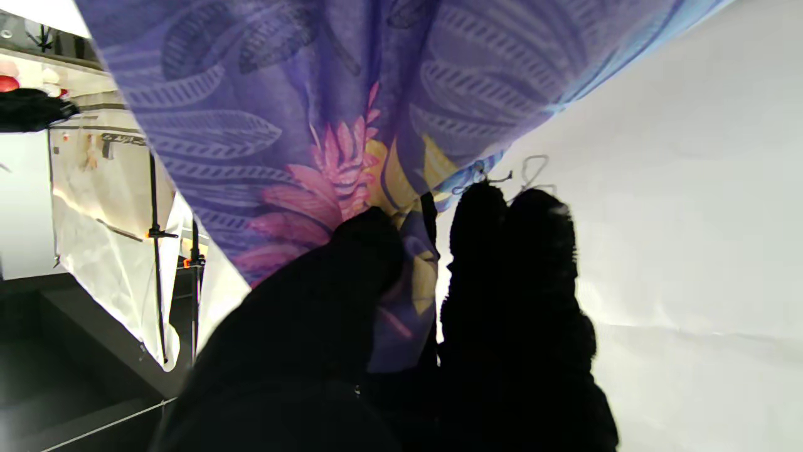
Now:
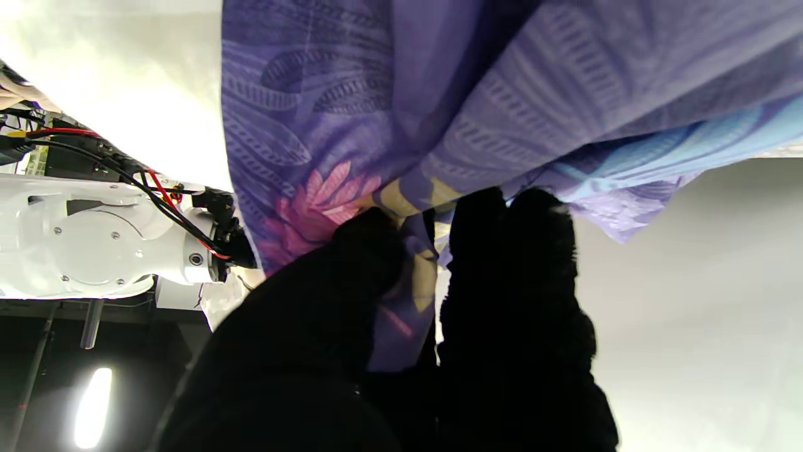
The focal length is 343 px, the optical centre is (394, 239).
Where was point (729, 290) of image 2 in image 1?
[559, 132]
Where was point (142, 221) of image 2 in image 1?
out of view
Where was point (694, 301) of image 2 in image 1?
[534, 147]
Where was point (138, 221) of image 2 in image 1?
out of view
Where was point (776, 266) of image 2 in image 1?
[593, 104]
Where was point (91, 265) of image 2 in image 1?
out of view
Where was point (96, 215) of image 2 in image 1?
out of view
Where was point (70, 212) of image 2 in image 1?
out of view
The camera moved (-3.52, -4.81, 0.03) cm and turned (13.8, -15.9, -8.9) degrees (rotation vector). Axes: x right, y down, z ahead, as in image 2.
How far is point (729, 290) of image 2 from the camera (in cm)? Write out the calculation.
In image 1: (559, 132)
Lens distortion: small
Without the rotation = (559, 132) rotated by (-13.8, 15.9, 8.9) degrees = (699, 244)
Shift in y = 244 - 290 = -46 px
Pixels from centre = 244 - 239 = 5 px
Depth = (focal length × move down - pixels from centre × move ahead) / shift = (343 × (-4.81) - 5 × 0.03) / (-46) = (-1649.83 - 0.15) / (-46) = -1649.98 / (-46) = 35.9 cm
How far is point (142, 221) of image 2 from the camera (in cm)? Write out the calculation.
In image 1: out of view, so can't triangulate
Depth ≈ 31.9 cm
